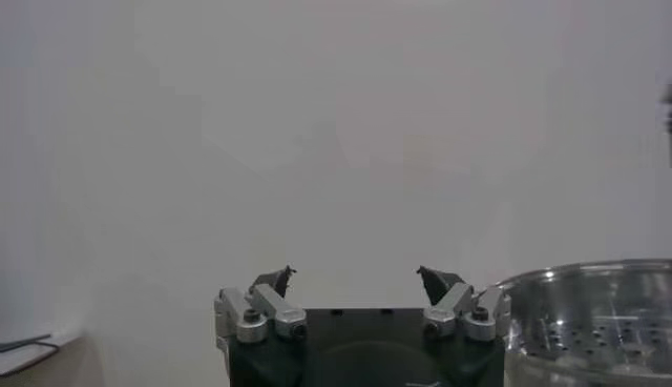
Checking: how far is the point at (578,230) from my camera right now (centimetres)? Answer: 63.1
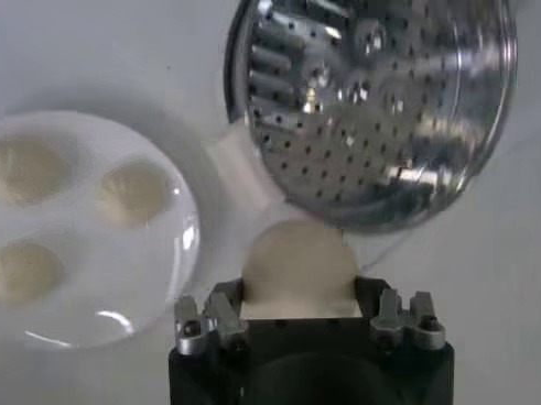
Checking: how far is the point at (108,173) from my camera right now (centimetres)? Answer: 48.5
